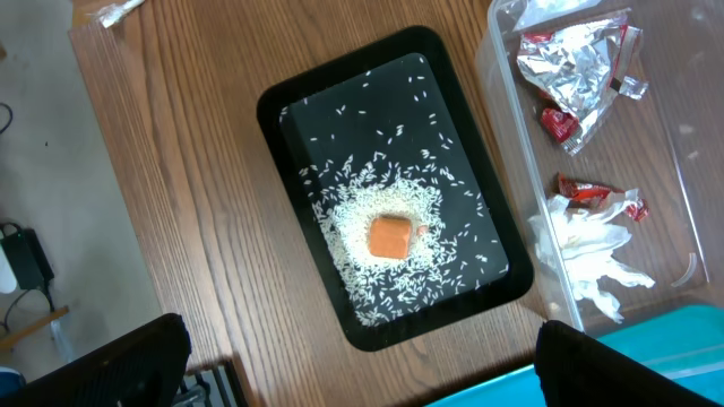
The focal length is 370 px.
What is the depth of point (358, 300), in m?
0.385
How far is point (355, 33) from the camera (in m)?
0.378
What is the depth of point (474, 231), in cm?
37.3
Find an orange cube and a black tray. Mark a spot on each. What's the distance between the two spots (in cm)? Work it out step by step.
Orange cube: at (390, 231), depth ≈ 35.5 cm
Black tray: at (415, 40), depth ≈ 36.6 cm
Difference in the image plane ≈ 19.2 cm
Depth difference = 36.6 − 35.5 = 1.1 cm
Straight-line distance = √(difference in the image plane² + depth difference²) = √(19.2² + 1.1²) = 19.2 cm
